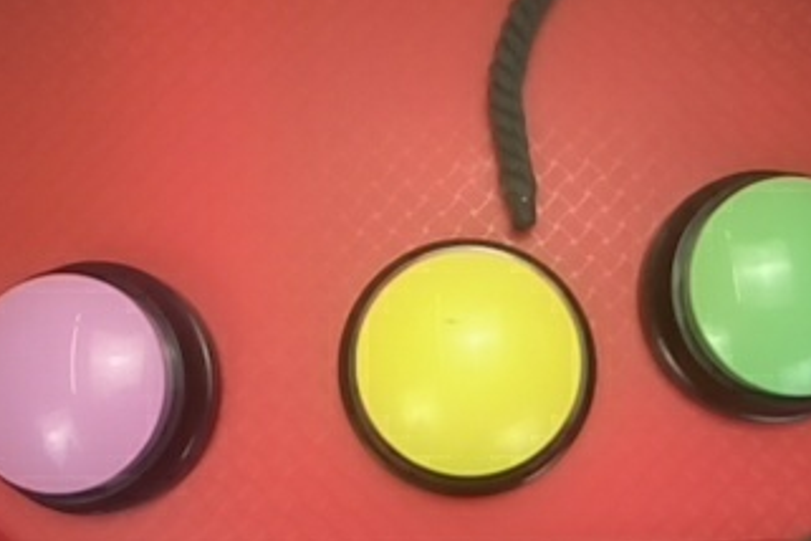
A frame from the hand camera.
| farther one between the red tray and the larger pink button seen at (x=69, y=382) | the red tray |
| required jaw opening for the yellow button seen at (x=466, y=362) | 7.7 cm |
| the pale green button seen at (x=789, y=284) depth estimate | 25.8 cm |
